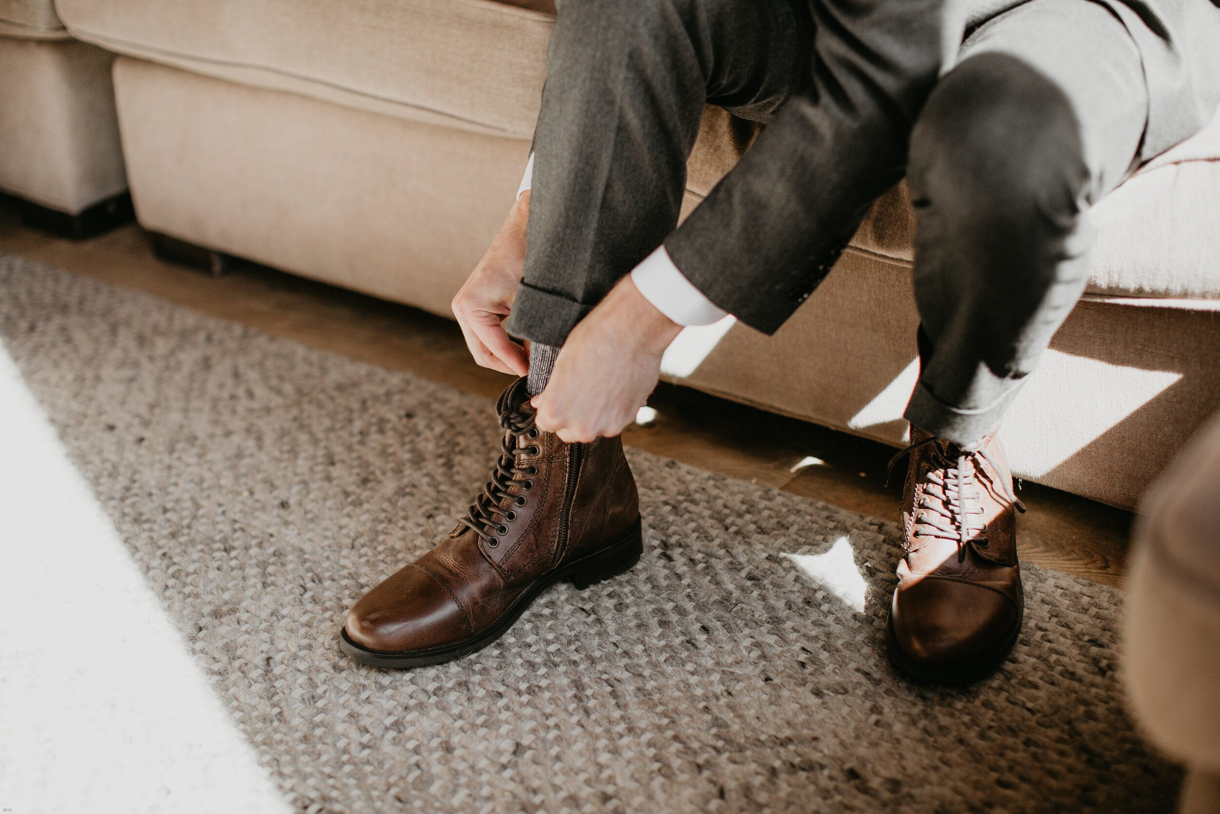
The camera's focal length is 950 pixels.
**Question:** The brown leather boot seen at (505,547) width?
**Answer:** About 0.102 m.

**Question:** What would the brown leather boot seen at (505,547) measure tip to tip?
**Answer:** About 0.312 m.

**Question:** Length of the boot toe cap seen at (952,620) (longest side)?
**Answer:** About 0.112 m.

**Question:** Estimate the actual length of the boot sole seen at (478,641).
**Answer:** About 0.299 m.

